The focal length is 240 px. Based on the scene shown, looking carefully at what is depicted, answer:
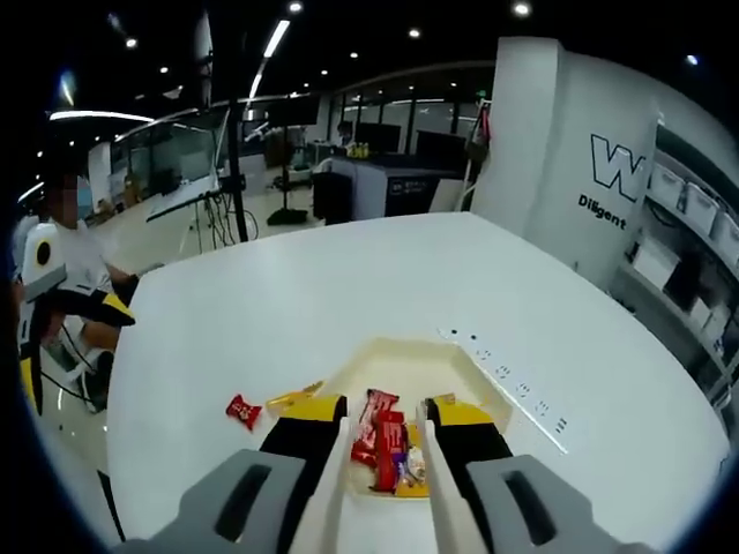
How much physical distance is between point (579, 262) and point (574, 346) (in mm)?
2121

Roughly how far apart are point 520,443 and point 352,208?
2.608 m

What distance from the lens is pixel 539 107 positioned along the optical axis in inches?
56.44

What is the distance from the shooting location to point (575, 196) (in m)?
1.676

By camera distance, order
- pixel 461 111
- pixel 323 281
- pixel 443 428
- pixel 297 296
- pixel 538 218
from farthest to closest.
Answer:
pixel 461 111, pixel 538 218, pixel 323 281, pixel 297 296, pixel 443 428

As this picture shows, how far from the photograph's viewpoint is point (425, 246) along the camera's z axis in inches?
25.05

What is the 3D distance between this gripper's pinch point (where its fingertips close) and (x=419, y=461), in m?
0.111

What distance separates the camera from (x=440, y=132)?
3.179 m

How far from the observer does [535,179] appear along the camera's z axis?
1.785 meters

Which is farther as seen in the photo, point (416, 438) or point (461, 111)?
point (461, 111)

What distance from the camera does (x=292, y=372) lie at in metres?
0.290

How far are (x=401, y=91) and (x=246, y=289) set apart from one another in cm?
469.7

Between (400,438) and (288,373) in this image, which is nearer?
(400,438)

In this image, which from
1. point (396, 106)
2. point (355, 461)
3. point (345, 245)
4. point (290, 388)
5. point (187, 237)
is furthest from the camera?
point (396, 106)

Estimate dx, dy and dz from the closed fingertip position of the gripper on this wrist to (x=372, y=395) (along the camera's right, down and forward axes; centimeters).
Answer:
(-2.4, 6.5, 12.9)

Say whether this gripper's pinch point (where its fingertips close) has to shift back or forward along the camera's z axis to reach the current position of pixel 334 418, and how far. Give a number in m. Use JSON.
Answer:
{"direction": "back", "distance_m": 0.046}

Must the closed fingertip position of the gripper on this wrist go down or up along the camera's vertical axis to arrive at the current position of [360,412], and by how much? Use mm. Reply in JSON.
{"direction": "down", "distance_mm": 86}

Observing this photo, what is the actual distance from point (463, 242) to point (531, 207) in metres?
1.838

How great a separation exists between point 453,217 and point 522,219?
1.624 meters

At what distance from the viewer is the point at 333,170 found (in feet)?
8.625

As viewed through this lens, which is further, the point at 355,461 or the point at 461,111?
the point at 461,111

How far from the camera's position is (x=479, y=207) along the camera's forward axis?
239.0 centimetres

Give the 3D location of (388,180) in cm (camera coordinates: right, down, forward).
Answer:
(4.4, -95.8, 201.7)

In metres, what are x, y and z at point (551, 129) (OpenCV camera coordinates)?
(1.541, -1.461, 1.484)

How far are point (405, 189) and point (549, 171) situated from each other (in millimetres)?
1449

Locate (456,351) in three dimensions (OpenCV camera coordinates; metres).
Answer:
(0.098, 0.085, 0.311)

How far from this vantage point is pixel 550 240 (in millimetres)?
2027
